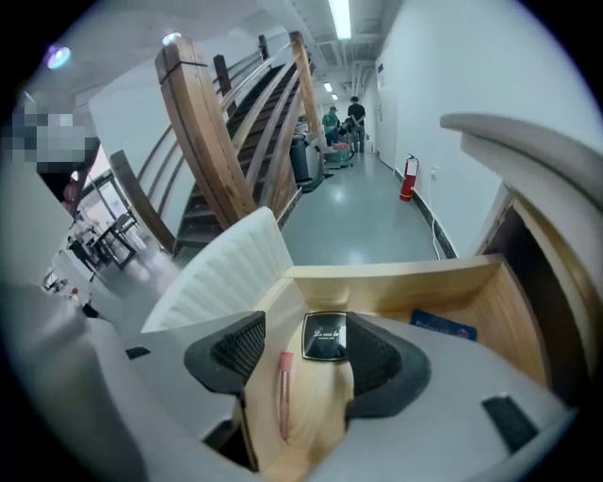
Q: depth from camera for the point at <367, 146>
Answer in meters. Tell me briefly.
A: 3.65 m.
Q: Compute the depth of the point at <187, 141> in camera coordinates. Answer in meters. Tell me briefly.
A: 0.40 m, roughly.
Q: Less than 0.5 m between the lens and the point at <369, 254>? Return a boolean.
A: false
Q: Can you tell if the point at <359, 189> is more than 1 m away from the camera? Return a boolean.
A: true
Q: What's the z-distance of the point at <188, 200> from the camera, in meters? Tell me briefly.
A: Estimated at 1.52 m.
